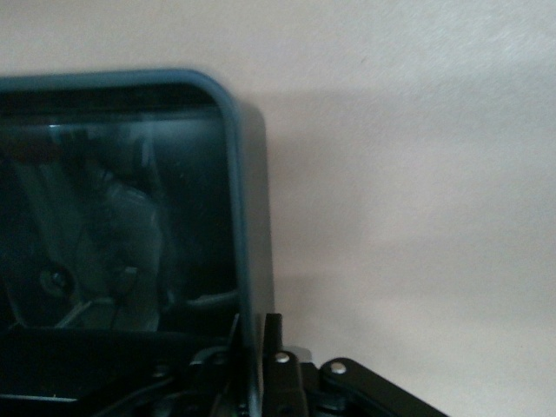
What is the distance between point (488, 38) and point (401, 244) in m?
0.117

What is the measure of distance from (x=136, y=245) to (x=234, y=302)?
0.237 feet

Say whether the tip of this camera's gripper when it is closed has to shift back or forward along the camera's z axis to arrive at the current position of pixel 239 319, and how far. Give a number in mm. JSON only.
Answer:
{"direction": "back", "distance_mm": 21}

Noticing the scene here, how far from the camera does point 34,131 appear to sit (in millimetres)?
199

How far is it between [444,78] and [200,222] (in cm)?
15.8

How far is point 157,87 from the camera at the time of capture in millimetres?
128

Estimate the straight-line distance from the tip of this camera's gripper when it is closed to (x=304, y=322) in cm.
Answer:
6.8

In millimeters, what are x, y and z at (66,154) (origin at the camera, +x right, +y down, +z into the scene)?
(-129, -34, 201)

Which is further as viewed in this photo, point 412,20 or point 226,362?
point 412,20

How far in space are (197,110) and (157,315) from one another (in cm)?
13.8

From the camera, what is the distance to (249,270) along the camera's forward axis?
4.92 inches

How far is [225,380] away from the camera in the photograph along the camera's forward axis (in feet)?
0.343

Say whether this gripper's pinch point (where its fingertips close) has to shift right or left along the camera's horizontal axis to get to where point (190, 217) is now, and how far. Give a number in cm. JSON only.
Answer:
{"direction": "left", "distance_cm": 4.4}

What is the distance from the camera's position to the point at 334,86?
18.3 cm

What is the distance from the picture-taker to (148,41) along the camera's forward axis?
0.186m

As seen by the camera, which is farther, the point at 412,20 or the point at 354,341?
the point at 354,341

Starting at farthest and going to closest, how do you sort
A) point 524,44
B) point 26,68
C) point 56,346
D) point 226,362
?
point 56,346 → point 26,68 → point 524,44 → point 226,362

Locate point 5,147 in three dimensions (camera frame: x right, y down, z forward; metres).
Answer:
(-0.168, -0.038, 0.204)

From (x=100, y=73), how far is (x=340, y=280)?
0.550 ft

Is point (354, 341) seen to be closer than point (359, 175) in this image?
No

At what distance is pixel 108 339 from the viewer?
0.228 m

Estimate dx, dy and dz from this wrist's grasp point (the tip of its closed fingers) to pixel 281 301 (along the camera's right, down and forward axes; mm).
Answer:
(11, 0, 55)

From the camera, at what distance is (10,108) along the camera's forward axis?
0.597 feet

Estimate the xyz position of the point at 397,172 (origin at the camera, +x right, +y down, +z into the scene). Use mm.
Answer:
(67, -21, 191)

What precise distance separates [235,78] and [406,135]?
99 mm

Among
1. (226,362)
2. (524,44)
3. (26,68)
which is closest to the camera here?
(226,362)

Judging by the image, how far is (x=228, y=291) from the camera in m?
0.217
